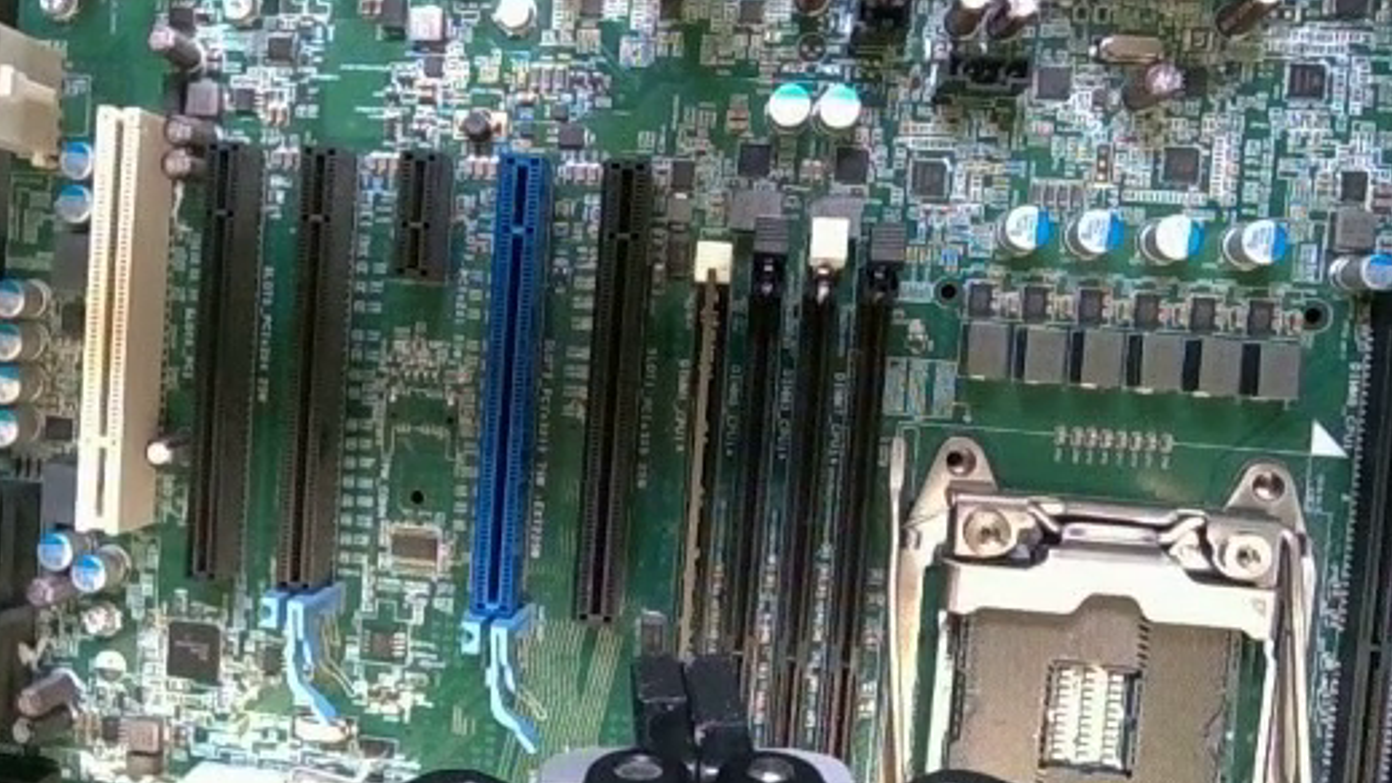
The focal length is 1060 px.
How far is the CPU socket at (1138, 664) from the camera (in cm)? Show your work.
True size ≈ 7.5 cm
Edge pixels: (891, 645), (1308, 678)
Apparent size = √((1308 - 891)² + (678 - 645)²) = 418 px
Depth = focal length × true size / apparent size = 1060 × 7.5 / 418 = 19.0 cm
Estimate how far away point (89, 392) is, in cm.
21.1
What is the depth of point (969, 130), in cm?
20.2
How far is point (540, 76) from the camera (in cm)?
21.3
